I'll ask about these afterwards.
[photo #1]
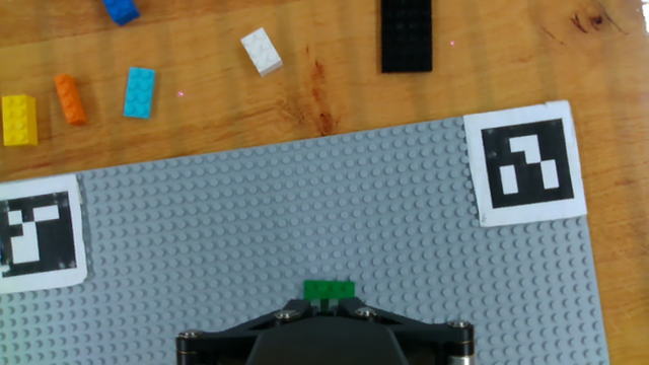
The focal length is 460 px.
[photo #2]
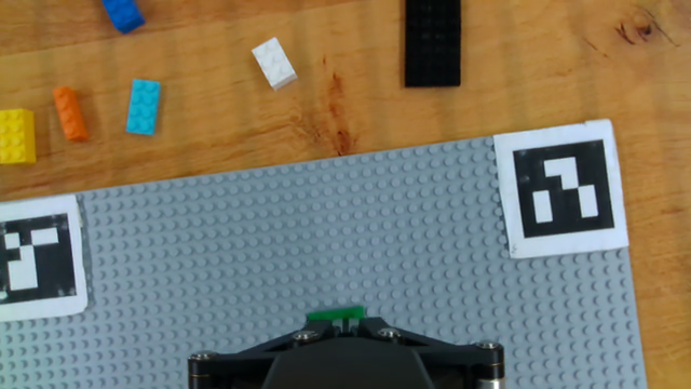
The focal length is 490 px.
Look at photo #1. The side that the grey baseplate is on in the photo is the left.
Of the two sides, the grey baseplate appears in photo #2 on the left.
